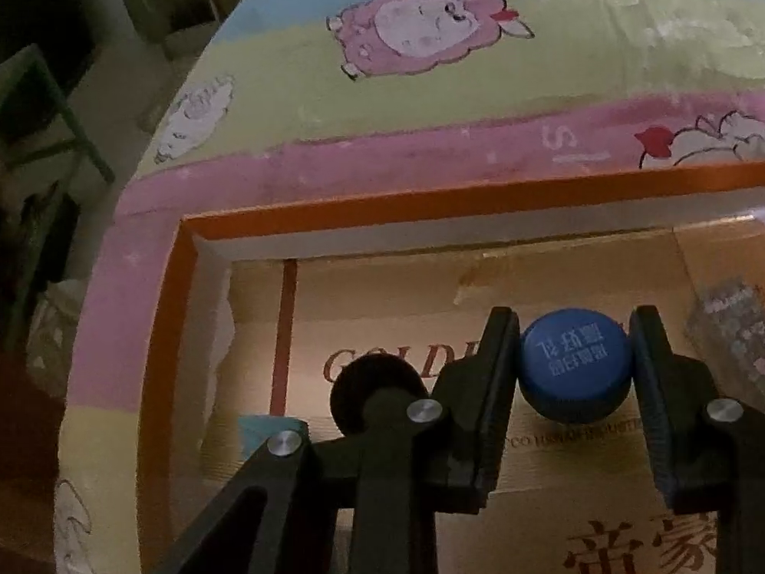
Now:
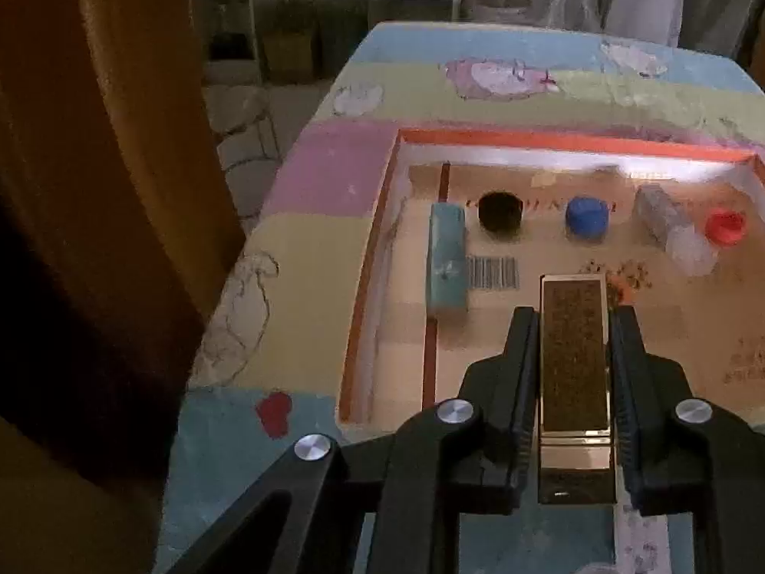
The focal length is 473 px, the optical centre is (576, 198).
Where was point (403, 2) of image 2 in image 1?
out of view
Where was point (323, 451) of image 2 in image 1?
on the gripper
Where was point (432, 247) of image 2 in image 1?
hidden
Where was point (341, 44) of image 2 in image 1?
out of view
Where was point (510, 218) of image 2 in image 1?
hidden
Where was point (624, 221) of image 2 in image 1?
hidden
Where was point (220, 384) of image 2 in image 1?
out of view
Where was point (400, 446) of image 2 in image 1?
on the gripper
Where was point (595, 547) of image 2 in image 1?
out of view
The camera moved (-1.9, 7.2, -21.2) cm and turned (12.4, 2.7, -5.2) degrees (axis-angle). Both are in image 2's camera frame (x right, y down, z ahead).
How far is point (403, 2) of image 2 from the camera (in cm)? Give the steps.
Match in image 1: out of view, so can't triangulate
Estimated depth: about 155.6 cm
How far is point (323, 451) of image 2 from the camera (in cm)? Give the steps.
Match in image 1: it moves with the camera, so can't triangulate
Estimated depth: about 6.0 cm
